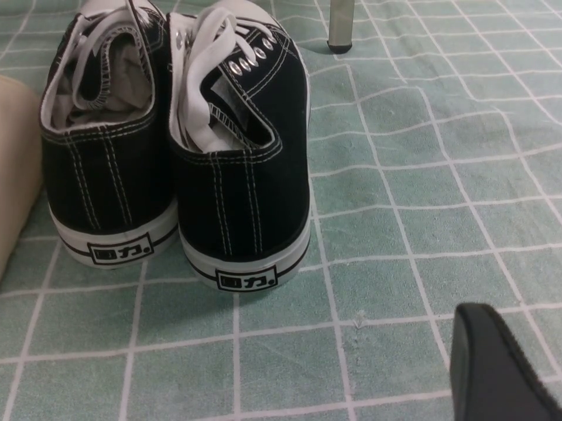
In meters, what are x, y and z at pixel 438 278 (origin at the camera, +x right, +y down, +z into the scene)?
(0.083, 0.036, 0.276)

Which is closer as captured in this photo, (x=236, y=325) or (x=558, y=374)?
(x=558, y=374)

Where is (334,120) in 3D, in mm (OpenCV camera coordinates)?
(40, -68, 398)

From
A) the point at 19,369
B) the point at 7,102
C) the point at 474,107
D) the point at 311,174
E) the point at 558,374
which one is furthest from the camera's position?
the point at 474,107

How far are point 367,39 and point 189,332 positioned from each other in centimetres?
35.9

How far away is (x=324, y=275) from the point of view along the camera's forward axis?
0.283 m

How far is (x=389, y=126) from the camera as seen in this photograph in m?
0.387

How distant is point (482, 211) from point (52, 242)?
253 mm

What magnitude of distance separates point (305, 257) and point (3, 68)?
1.243 ft

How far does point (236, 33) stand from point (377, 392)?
0.562ft

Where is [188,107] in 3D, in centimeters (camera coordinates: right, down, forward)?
(-3.8, -4.3, 22.7)

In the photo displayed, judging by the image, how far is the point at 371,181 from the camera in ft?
1.119

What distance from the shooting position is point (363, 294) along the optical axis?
27.1 centimetres

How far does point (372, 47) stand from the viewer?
0.497 meters

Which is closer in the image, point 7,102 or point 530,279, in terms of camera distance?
point 530,279

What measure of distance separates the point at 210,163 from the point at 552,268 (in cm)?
18.8

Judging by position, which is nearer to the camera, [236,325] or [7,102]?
[236,325]

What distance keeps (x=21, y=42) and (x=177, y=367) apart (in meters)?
0.446

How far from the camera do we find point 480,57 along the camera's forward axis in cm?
47.2

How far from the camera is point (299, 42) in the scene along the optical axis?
0.504 meters

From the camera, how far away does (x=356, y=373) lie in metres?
0.238

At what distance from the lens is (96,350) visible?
260 mm

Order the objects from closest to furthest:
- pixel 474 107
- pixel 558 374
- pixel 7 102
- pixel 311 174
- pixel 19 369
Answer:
pixel 558 374, pixel 19 369, pixel 7 102, pixel 311 174, pixel 474 107
